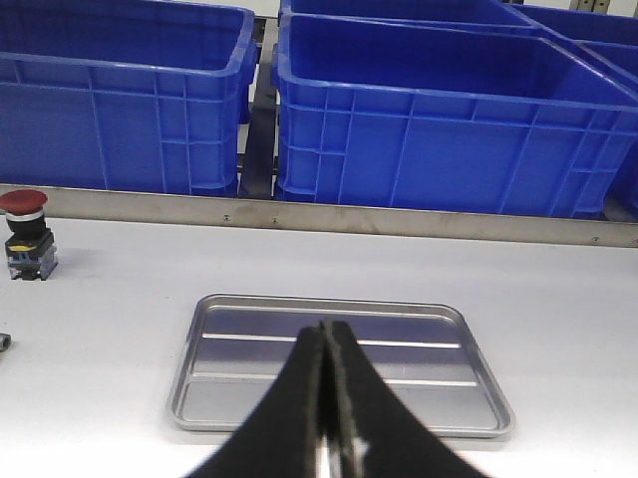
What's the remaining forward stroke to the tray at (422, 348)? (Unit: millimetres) Roughly 250 mm ahead of the tips.
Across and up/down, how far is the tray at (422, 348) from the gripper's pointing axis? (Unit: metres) Move 0.083 m to the right and 0.166 m down.
